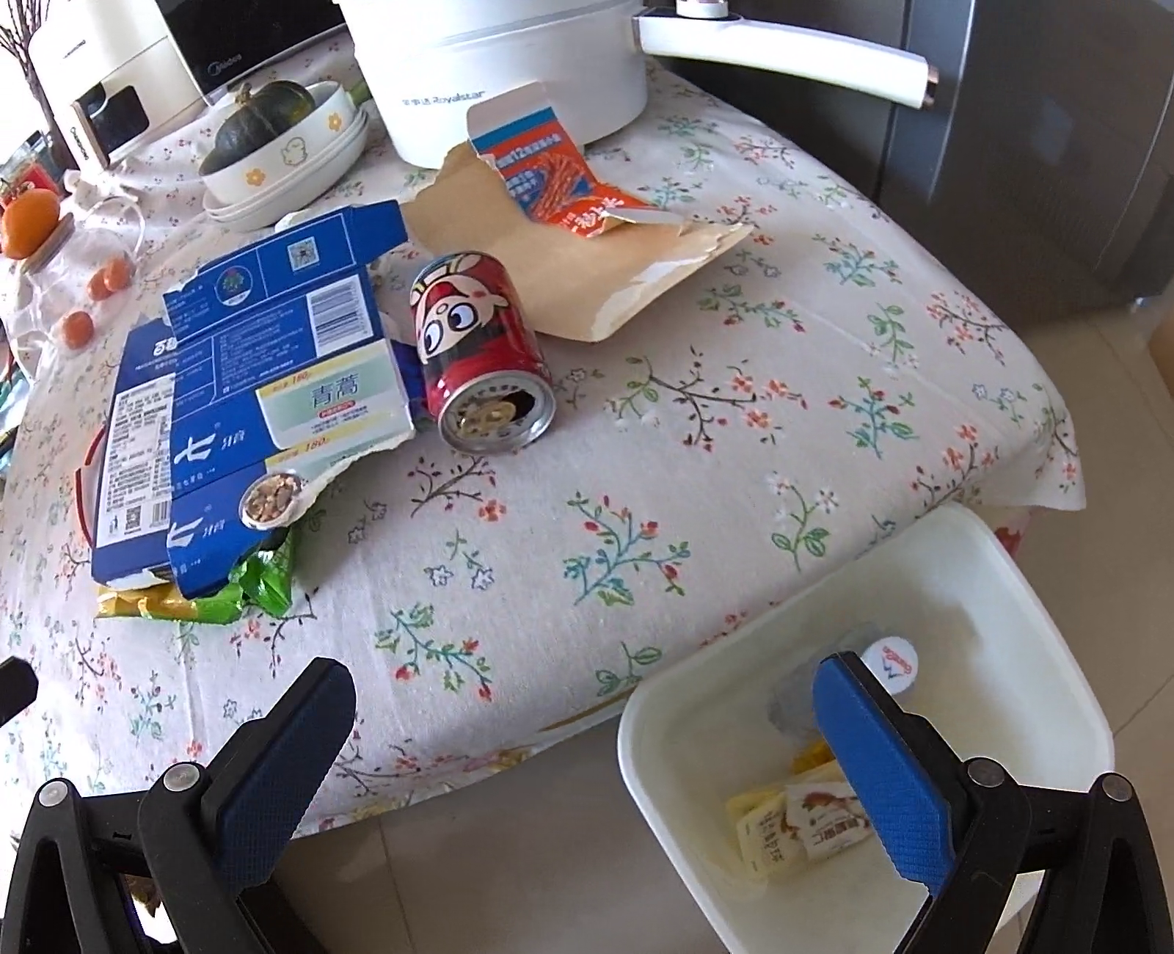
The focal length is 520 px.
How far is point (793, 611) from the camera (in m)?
0.21
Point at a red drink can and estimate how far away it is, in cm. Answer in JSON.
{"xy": [485, 353], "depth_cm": 19.0}
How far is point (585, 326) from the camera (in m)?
0.23
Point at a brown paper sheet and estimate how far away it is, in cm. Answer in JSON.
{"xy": [588, 272], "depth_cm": 26.5}
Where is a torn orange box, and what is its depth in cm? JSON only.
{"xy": [558, 177], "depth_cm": 29.3}
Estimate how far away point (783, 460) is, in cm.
20.6
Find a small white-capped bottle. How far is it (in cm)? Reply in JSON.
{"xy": [892, 665], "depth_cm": 23.3}
